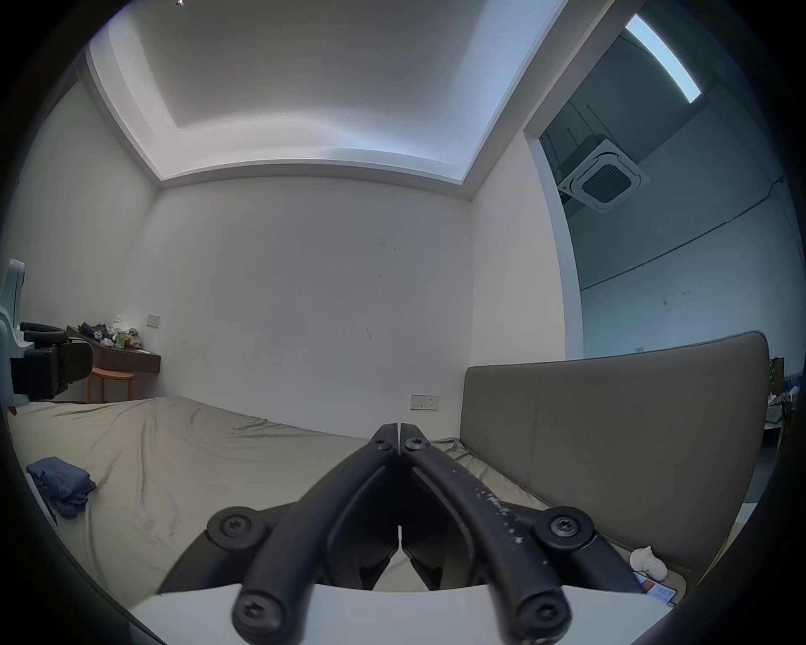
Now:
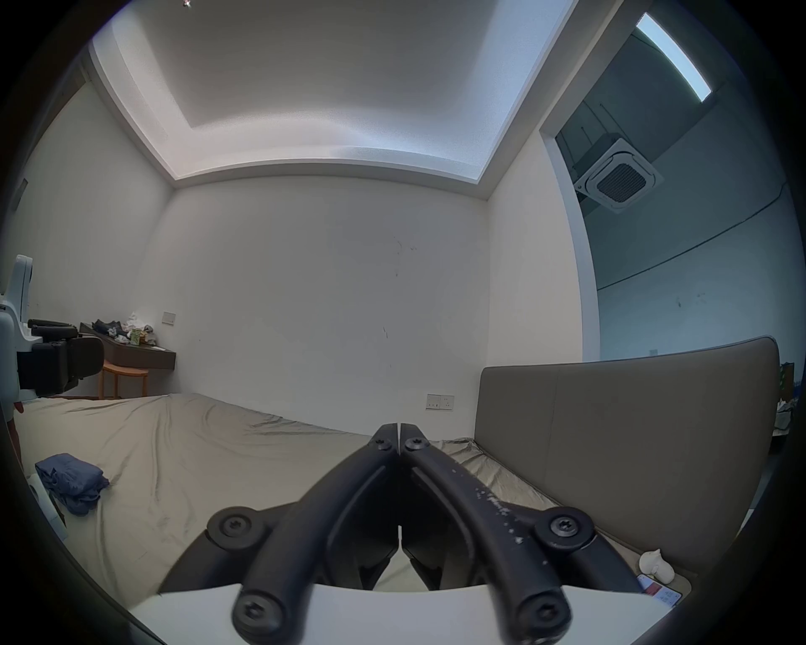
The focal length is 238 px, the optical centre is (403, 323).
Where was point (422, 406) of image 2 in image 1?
[407, 407]
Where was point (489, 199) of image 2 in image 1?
[473, 200]
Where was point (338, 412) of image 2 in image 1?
[322, 414]
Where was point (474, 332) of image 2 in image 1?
[458, 332]
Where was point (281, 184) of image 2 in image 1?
[265, 184]
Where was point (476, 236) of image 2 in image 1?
[460, 236]
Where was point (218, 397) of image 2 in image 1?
[204, 401]
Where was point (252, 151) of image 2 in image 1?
[238, 152]
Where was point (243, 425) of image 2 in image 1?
[228, 428]
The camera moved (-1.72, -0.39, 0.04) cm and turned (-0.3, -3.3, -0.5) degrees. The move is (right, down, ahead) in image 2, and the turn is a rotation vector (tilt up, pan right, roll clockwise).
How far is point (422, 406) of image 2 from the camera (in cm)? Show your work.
In image 1: (407, 407)
Lens distortion: small
Corrected for the turn = (407, 407) rotated by (0.3, 3.3, 0.5) degrees = (420, 406)
Parallax in x = 420 - 422 = -2 px, too small to triangulate
Estimated depth ≈ 142.4 cm
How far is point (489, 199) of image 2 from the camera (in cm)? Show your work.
In image 1: (473, 200)
Lens distortion: too large to triangulate
Estimated depth ≈ 174.0 cm
